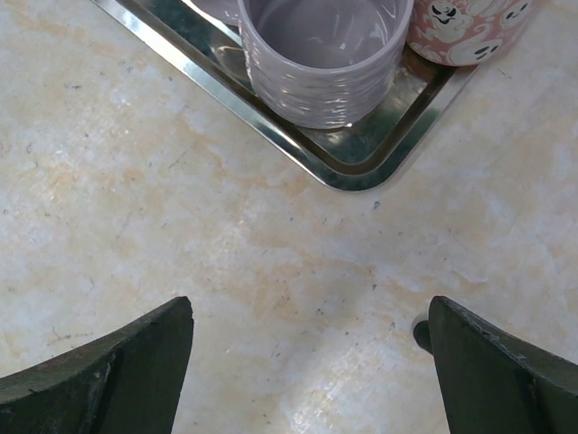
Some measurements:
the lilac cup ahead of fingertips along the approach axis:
8.7 inches.
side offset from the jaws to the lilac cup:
Right: 0.2 inches.
